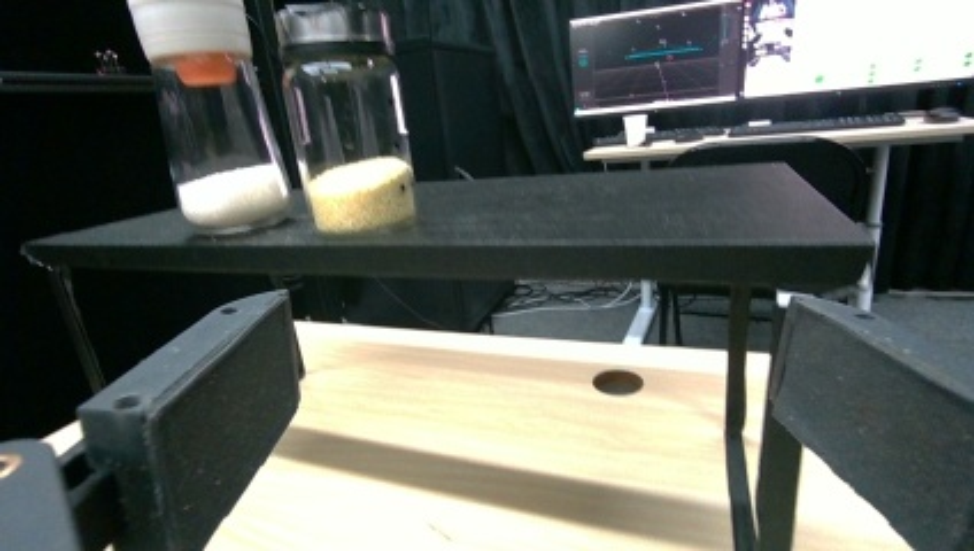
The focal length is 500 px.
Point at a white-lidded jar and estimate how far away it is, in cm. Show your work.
Location: (228, 173)
Endpoints: (162, 122), (260, 97)
Size in pixels = √((260 − 162)² + (122 − 97)²) = 101 px
True size ≈ 5.4 cm
Distance from the camera = focal length × true size ÷ size in pixels = 500 × 5.4 ÷ 101 = 26.7 cm
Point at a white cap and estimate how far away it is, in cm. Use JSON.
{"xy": [184, 28], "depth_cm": 26.1}
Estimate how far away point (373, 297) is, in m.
1.92
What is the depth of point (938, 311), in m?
1.80
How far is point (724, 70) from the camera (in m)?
1.76
